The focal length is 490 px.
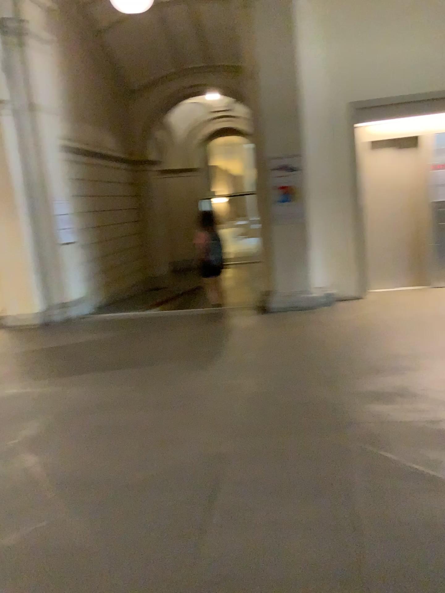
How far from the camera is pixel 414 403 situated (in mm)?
3521

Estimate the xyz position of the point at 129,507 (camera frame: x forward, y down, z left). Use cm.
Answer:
(262, 116, 49)

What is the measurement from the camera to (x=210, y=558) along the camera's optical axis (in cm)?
219

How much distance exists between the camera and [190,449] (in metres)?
3.18

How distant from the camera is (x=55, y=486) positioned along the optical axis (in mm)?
2895

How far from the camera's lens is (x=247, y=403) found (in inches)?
150

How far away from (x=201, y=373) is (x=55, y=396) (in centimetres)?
133

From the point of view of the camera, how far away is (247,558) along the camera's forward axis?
217cm

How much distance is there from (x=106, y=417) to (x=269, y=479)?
158 centimetres

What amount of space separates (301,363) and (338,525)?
231 centimetres

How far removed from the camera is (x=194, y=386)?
169 inches

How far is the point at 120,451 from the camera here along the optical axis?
128 inches

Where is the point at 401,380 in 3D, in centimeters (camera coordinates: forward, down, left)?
(396, 72, -144)

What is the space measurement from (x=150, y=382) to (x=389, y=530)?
2.70 metres

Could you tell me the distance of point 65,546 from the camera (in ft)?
7.74

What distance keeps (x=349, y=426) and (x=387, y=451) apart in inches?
15.0

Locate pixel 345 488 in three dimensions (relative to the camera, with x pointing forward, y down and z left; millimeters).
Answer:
(2592, 1045, -651)
